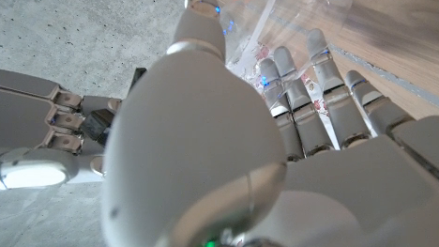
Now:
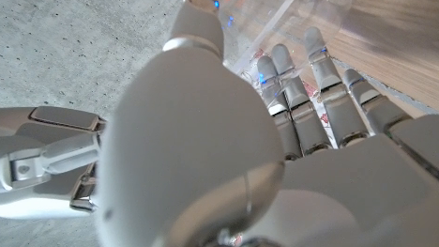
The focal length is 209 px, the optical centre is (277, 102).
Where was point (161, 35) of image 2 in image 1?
[151, 22]
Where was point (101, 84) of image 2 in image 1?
[90, 72]
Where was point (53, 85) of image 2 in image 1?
[40, 74]
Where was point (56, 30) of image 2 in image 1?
[40, 16]
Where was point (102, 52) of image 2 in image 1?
[90, 39]
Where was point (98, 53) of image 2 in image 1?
[86, 40]
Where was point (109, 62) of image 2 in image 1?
[97, 50]
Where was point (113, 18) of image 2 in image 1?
[99, 4]
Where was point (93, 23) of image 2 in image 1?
[79, 10]
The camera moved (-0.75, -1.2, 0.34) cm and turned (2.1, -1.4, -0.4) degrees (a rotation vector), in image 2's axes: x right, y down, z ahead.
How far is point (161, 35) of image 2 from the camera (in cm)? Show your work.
In image 1: (151, 22)
Lens distortion: small, but non-square pixels can throw off triangulation
Estimated depth: about 74.6 cm
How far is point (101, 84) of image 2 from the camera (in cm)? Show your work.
In image 1: (90, 72)
Lens distortion: small
Corrected for the turn = (90, 72) rotated by (-2.1, 1.4, 0.4) degrees = (100, 79)
Disparity in y = 79 - 84 = -5 px, too small to triangulate
Estimated depth: about 72.3 cm
